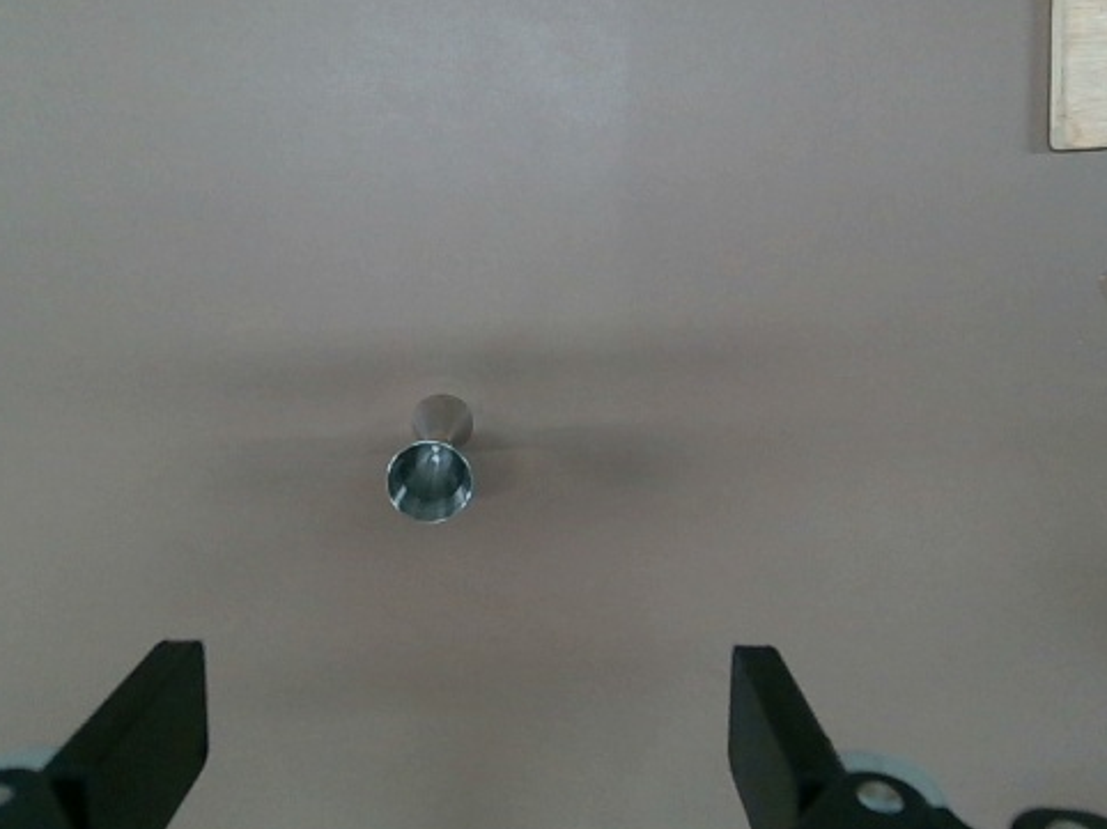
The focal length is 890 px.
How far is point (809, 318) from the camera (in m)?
0.598
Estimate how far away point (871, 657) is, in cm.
64.7
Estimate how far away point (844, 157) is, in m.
0.580
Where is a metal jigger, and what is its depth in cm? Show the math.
Position in the image: (432, 490)
Endpoints: (393, 458), (465, 458)
Span in the image = 465 - 393 = 72 px
True span ≈ 4.1 cm
Distance from the camera = focal length * true span / span in the image = 890 * 4.1 / 72 = 50.7 cm
